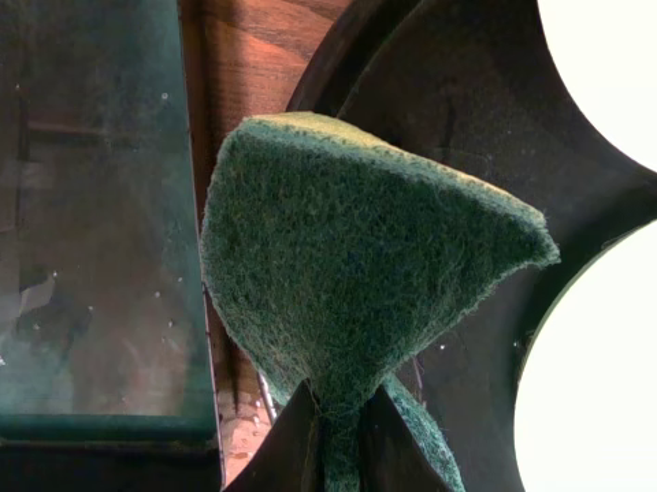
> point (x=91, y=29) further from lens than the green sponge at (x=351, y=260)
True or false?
true
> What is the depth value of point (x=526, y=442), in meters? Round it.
0.20 m
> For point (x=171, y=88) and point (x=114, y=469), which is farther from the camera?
point (x=114, y=469)
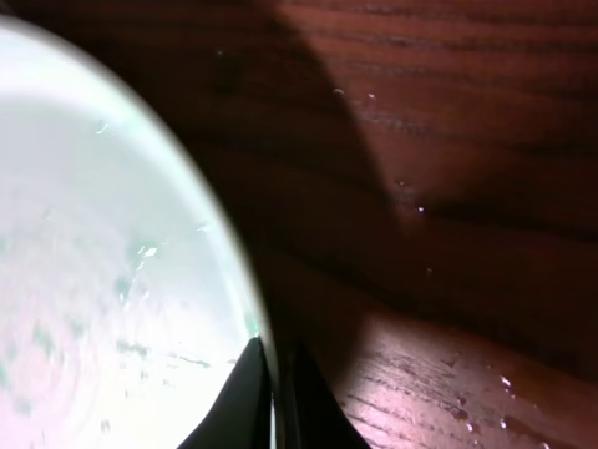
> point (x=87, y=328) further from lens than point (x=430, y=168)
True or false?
true
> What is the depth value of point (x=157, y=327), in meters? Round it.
0.12 m
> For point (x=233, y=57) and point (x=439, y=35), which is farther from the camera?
point (x=233, y=57)
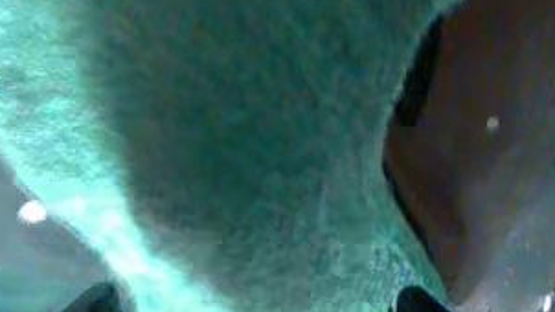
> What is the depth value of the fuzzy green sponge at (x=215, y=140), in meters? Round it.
0.09 m
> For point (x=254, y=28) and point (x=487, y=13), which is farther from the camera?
point (x=487, y=13)
